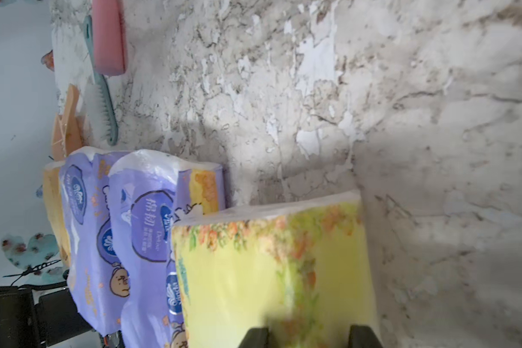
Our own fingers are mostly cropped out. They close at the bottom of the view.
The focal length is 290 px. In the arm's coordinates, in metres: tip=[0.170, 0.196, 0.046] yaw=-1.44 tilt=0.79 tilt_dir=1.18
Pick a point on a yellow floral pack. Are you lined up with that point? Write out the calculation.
Yellow floral pack: at (243, 283)
Where the gripper would land if it went straight down: (302, 347)
Error right in the picture ~ -0.017 m
Error up in the picture ~ 0.019 m
Picture right, in the arm's axes = (cos(yaw), sin(yaw)) = (cos(-1.44), sin(-1.44)) = (0.130, -0.991)
Picture up, in the arm's axes = (-sin(yaw), cos(yaw)) = (0.991, 0.130)
Move = error right * picture right + error up * picture up = -0.017 * (0.130, -0.991) + 0.019 * (0.991, 0.130) = (0.017, 0.019) m
Goal = tip + move = (0.170, 0.196) + (0.017, 0.019) = (0.187, 0.215) m
Distance to move = sqrt(0.017**2 + 0.019**2) = 0.025 m
Lined up (within 0.02 m)? 0.025 >= 0.02, so no
